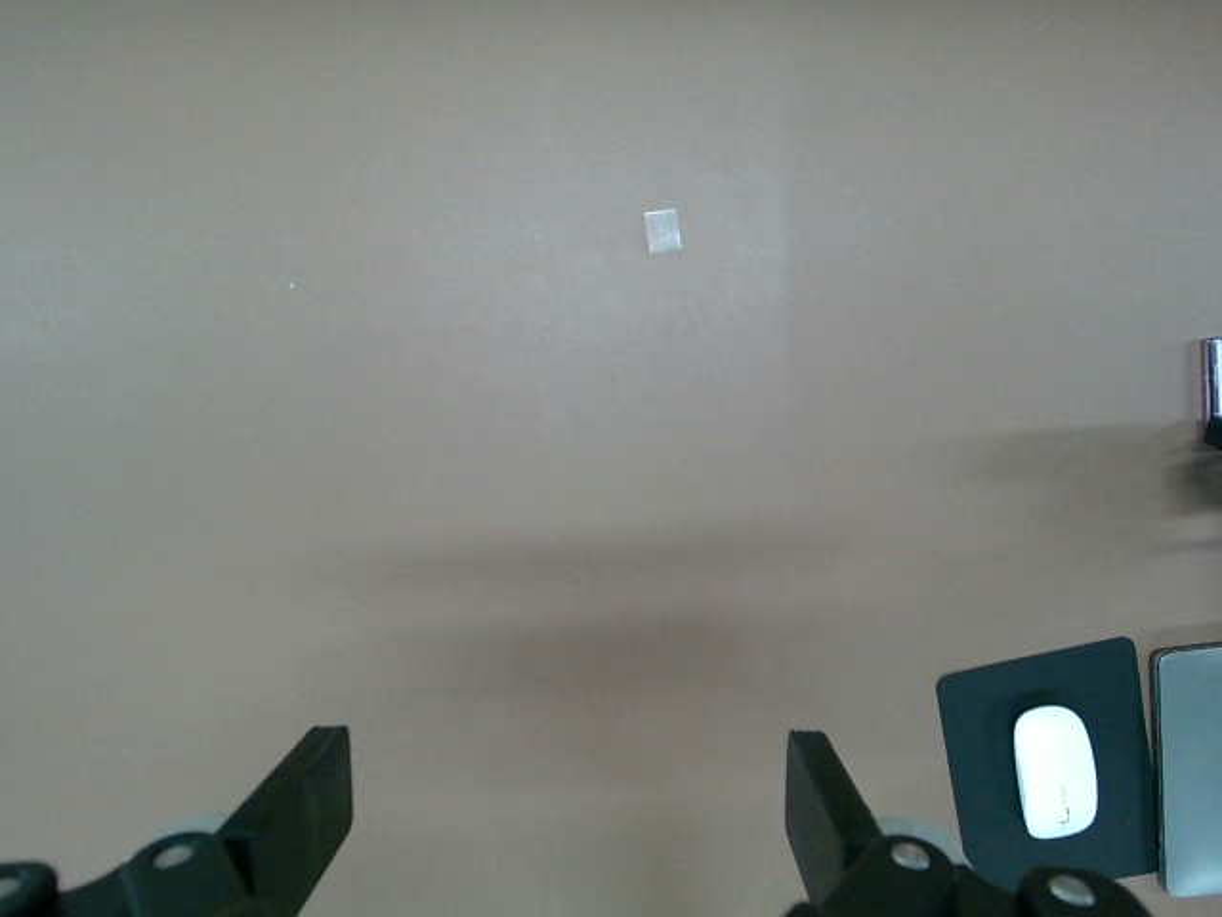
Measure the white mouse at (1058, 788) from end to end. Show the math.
Real size ≈ 10.8 cm
Edges: (1047, 705), (1065, 838)
Size in pixels = √((1065 − 1047)² + (838 − 705)²) = 134 px
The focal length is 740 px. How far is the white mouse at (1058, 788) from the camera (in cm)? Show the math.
Distance = focal length × real size / size in pixels = 740 × 10.8 / 134 = 59.6 cm
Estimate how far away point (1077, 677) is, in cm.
58.6
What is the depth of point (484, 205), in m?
0.54
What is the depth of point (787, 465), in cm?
56.7
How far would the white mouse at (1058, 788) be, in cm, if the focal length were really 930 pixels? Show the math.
Distance = focal length × real size / size in pixels = 930 × 10.8 / 134 = 75.0 cm
